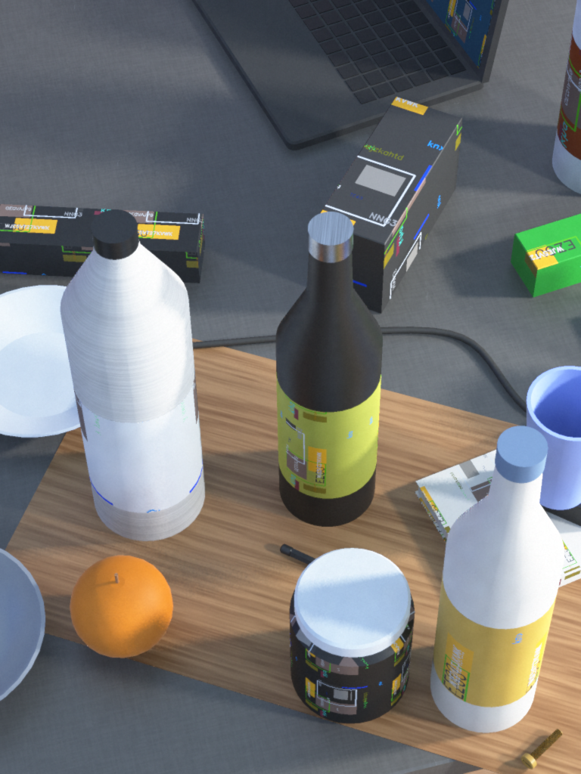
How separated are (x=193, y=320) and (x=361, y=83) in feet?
1.04

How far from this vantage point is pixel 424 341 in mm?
1458

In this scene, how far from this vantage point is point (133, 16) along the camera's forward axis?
1713 millimetres

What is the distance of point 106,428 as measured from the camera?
1.23 meters

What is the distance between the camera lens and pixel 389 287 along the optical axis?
147.1 cm

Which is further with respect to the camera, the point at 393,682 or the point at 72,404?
the point at 72,404

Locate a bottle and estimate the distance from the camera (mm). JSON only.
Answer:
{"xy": [498, 593], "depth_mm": 1088}

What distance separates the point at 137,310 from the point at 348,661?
27.7cm

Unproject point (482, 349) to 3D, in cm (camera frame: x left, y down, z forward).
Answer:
(-16.0, -3.1, 144.3)

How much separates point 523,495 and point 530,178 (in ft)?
1.97

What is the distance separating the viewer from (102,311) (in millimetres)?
1143

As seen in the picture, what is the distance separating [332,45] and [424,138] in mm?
231

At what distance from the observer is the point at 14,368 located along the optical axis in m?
1.44

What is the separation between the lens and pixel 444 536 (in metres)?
1.34

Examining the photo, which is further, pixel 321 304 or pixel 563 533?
pixel 563 533

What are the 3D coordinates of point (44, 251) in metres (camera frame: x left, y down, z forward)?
(0.211, -0.116, 1.480)

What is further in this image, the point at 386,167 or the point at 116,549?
the point at 386,167

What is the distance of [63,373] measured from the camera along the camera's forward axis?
1435 millimetres
